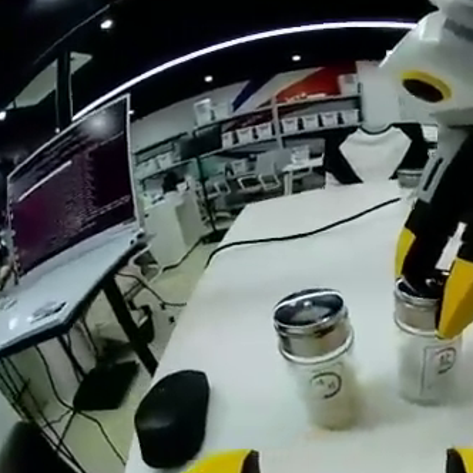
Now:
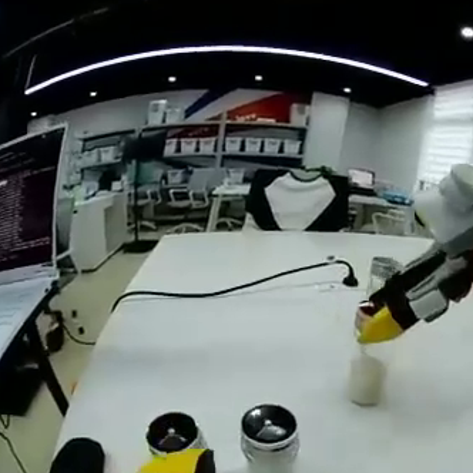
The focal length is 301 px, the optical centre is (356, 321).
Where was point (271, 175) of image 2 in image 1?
[342, 135]
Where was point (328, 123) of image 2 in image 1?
[380, 86]
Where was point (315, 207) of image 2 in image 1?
[394, 154]
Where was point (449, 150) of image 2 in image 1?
out of view
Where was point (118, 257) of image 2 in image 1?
[199, 249]
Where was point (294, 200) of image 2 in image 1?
[370, 153]
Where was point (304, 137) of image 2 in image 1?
[359, 104]
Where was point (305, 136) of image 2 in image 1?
[361, 103]
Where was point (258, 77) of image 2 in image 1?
[296, 57]
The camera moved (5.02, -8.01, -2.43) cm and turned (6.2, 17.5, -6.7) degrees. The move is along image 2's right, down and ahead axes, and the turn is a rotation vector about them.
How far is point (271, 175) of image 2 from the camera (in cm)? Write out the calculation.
In image 1: (342, 135)
Lens distortion: too large to triangulate
Depth by eye ~ 124.5 cm
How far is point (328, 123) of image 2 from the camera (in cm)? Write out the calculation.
In image 1: (380, 86)
Lens distortion: too large to triangulate
Depth by eye ~ 437.5 cm
